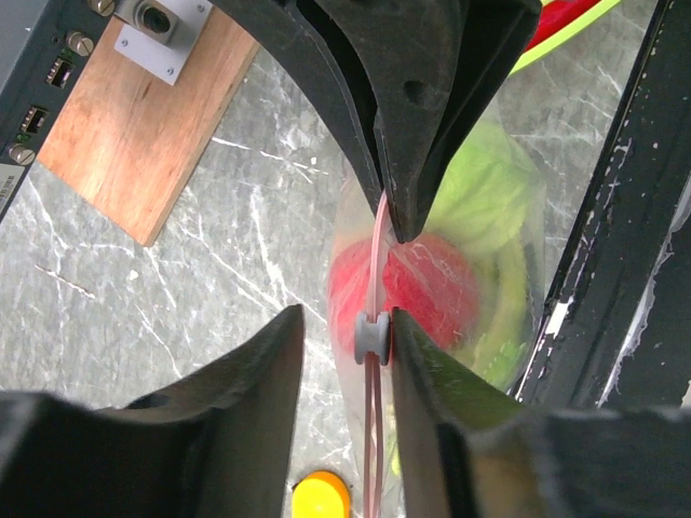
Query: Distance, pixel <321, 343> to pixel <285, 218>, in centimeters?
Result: My estimate is 13.5cm.
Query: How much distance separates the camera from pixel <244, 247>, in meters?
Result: Around 0.507m.
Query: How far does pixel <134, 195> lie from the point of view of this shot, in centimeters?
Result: I'd estimate 54.2cm.
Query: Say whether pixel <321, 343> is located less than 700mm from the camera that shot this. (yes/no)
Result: Yes
